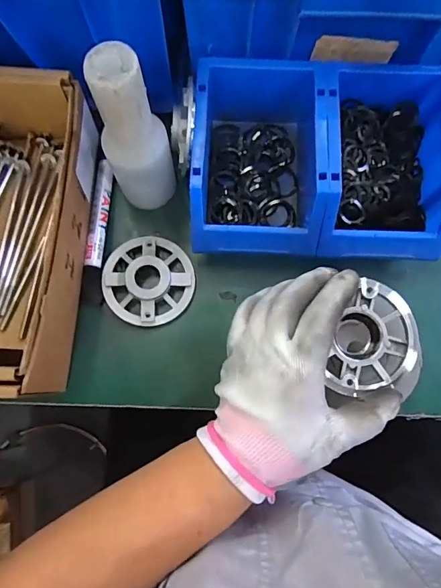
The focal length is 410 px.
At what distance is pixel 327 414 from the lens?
24.7 centimetres

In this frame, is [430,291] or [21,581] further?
[430,291]

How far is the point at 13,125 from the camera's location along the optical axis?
0.367 meters

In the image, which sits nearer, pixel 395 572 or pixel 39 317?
pixel 395 572

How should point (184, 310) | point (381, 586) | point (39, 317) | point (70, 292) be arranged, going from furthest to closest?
point (184, 310) > point (70, 292) > point (39, 317) > point (381, 586)

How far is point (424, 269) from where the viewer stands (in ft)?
1.213

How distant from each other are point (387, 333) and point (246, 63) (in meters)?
0.240

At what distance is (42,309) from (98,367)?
0.298ft

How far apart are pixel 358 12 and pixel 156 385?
331 millimetres

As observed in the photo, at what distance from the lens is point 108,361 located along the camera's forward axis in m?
0.352

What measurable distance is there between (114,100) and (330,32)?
0.654 ft

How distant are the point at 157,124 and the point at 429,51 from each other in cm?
22.4

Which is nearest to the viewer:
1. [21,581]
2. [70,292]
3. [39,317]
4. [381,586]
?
[381,586]

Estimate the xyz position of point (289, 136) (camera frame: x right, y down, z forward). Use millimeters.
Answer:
(67, -152, 395)

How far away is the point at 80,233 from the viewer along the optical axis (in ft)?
1.109

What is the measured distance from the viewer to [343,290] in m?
0.246

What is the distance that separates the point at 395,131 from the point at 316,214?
127mm

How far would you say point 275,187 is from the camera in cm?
38.5

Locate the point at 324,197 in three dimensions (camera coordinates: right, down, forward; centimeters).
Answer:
(7.9, -7.3, 30.9)

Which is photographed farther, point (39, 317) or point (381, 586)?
point (39, 317)

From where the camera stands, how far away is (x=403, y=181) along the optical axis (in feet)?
1.199

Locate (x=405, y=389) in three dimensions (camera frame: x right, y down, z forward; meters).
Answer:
(0.128, 0.066, 0.281)

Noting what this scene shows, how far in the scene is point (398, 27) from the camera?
0.332 metres
